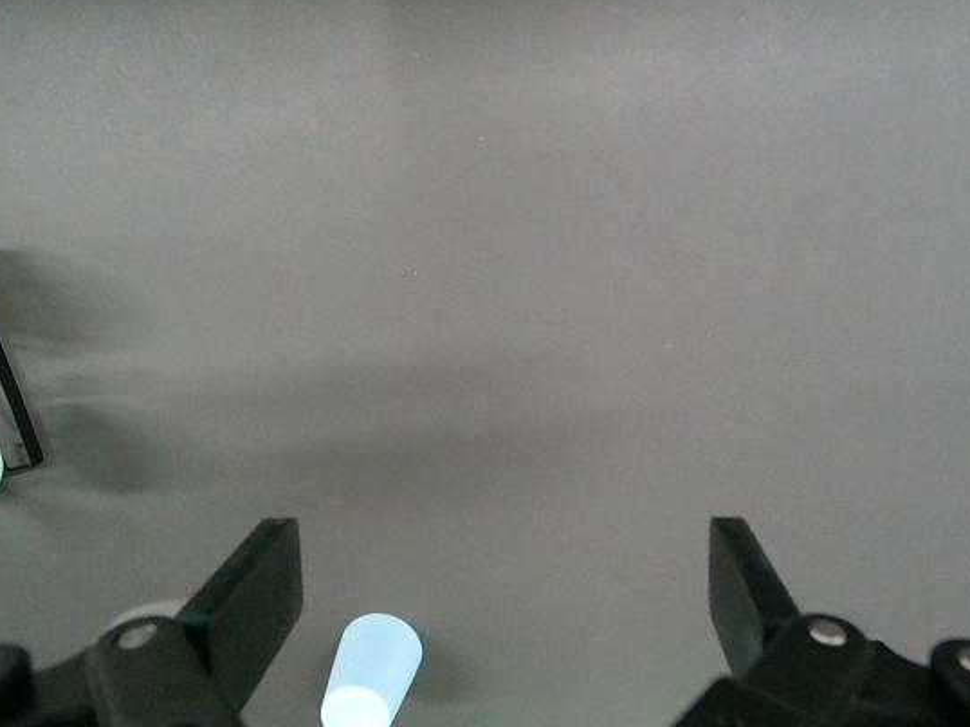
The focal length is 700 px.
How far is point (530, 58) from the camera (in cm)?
53.9
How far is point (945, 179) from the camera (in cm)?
54.8
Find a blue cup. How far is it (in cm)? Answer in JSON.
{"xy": [370, 673], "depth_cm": 57.0}
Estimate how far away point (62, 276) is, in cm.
58.3
